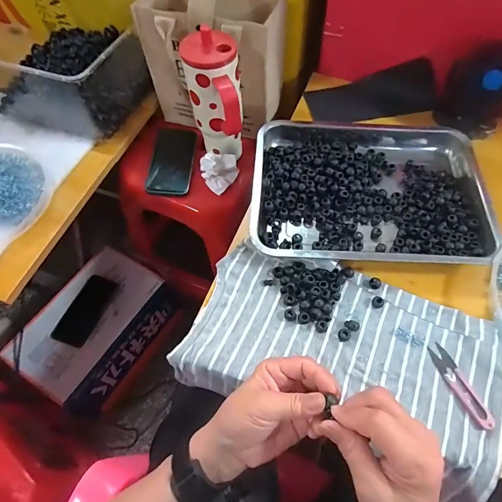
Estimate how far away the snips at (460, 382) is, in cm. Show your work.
Edges: (428, 346), (489, 431)
Real size ≈ 12.4 cm
Size in the image = √((489 − 428)² + (431 − 346)²) = 105 px
Focal length ≈ 350 px
Distance from the camera = focal length × real size ÷ size in the image = 350 × 12.4 ÷ 105 = 41.3 cm
